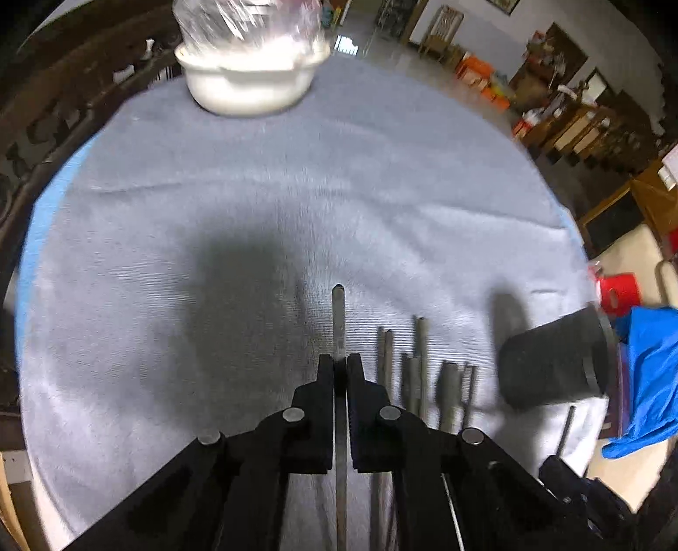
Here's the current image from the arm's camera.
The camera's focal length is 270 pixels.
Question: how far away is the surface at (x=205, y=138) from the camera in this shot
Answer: roughly 20.6 centimeters

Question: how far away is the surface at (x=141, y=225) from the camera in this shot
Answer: roughly 15.5 centimeters

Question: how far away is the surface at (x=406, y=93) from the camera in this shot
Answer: roughly 36.4 centimeters

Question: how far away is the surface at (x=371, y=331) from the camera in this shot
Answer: roughly 17.2 centimeters

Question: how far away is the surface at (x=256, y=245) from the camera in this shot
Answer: roughly 17.5 centimeters

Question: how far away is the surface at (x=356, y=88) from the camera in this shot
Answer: roughly 32.0 centimeters

